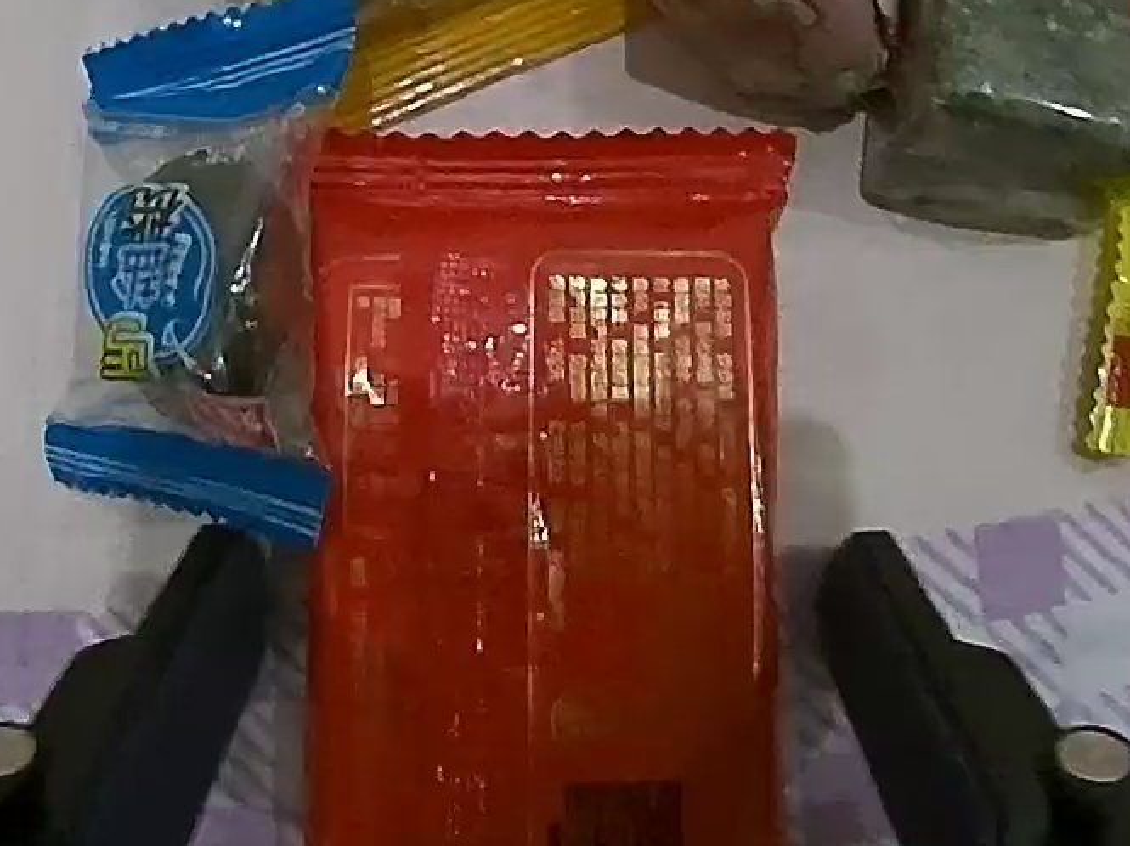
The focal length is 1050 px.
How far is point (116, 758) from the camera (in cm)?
7.4
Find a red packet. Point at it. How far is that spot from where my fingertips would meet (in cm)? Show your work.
Where the fingertips would meet: at (536, 541), depth ≈ 13.1 cm
Red packet: at (541, 580), depth ≈ 11.3 cm
Ahead = object depth − fingertip depth = 11.3 − 13.1 = -1.8 cm
Right of the fingertips ≈ 0.1 cm
Down from the fingertips ≈ 0.0 cm
Total distance = √(ahead² + right² + down²) = √((-1.8)² + 0.1² + 0.0²) = 1.8 cm
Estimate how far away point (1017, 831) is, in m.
0.066
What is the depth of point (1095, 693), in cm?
12.0
